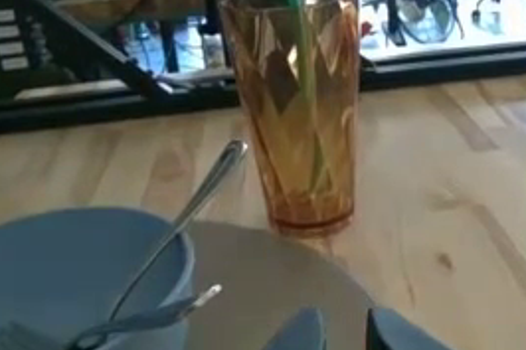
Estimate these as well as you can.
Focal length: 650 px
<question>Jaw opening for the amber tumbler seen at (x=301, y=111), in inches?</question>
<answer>Approximately 2.8 in</answer>
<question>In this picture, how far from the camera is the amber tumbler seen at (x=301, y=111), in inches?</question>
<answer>Approximately 15.9 in</answer>
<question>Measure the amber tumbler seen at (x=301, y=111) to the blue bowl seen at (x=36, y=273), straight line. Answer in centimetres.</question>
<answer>Approximately 18.3 cm</answer>
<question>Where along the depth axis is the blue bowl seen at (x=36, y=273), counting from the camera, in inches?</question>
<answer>Approximately 14.0 in</answer>
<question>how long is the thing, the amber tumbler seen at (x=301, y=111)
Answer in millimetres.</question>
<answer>Approximately 152 mm</answer>
